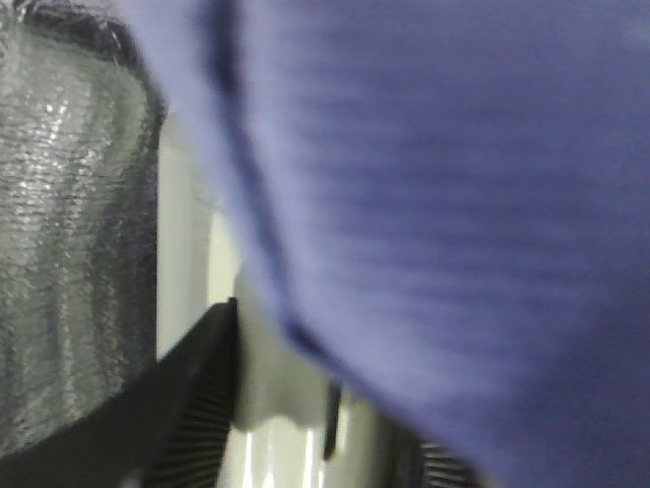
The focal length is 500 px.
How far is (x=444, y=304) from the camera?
66mm

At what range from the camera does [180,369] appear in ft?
0.279

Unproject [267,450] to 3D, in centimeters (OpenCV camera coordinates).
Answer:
(-1.2, 4.7, 10.4)

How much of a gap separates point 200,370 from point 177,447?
0.019 m

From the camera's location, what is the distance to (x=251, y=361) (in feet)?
0.343

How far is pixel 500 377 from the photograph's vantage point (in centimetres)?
6.7

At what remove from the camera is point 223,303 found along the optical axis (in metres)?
0.112

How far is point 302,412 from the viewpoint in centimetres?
9.9

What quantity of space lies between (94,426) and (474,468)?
53 millimetres

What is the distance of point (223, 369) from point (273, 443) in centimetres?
2.2

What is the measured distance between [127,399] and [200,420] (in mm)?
12

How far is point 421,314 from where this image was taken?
0.067 metres

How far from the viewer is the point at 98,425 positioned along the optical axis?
69 millimetres

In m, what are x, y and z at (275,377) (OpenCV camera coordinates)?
(-0.010, 0.031, 0.101)

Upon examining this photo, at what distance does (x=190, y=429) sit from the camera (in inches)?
2.87

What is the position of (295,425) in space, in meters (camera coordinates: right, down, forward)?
(-0.006, 0.040, 0.100)
